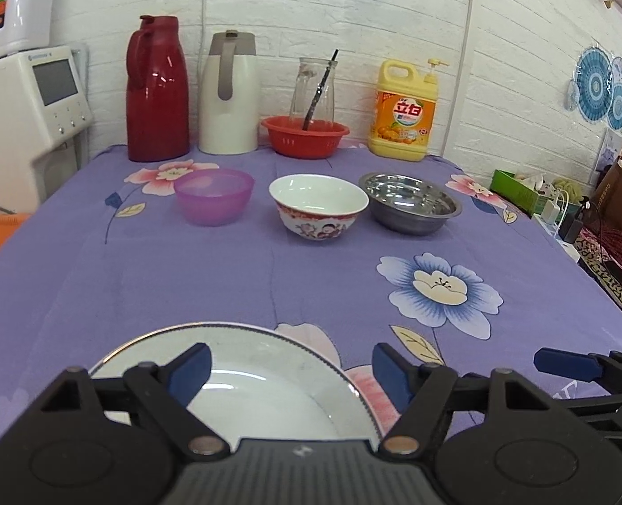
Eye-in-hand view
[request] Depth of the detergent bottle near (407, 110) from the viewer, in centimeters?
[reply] About 68.1 cm from the camera.
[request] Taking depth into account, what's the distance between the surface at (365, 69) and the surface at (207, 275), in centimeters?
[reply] My estimate is 66.9 cm.
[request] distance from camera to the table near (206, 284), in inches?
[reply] It's roughly 11.5 in from the lens.
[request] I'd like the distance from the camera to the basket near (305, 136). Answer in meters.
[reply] Looks like 0.601 m.
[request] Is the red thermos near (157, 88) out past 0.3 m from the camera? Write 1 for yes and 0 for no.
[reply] 1
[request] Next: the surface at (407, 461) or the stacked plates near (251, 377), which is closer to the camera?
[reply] Looks like the surface at (407, 461).
